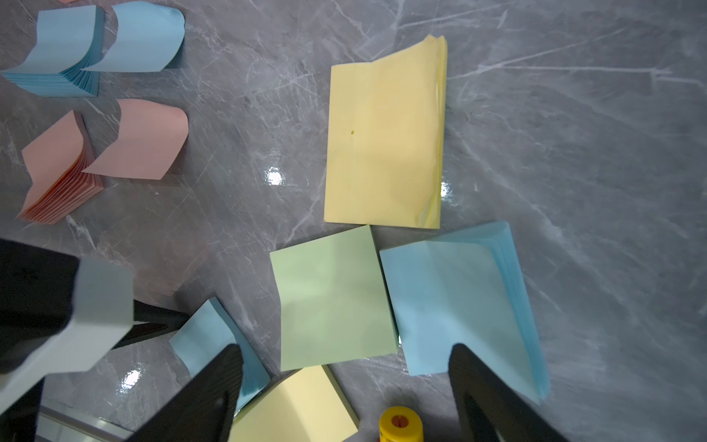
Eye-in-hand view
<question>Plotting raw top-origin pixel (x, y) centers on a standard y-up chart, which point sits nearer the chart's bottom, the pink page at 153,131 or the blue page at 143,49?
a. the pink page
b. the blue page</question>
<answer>b. the blue page</answer>
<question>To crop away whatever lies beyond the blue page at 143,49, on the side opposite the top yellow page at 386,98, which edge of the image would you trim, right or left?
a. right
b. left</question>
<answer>b. left</answer>
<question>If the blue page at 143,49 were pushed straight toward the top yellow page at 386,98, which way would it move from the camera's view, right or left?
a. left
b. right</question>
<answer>b. right</answer>
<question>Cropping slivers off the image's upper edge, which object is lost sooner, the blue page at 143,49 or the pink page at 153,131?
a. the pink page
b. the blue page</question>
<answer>b. the blue page</answer>
